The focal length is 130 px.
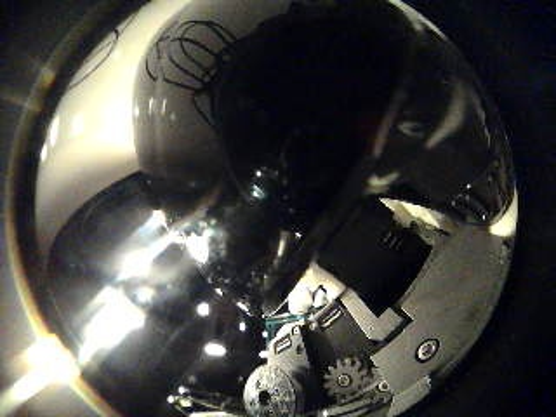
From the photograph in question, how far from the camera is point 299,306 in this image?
1.441 feet

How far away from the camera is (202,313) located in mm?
2104

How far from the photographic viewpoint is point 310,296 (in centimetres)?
45.3
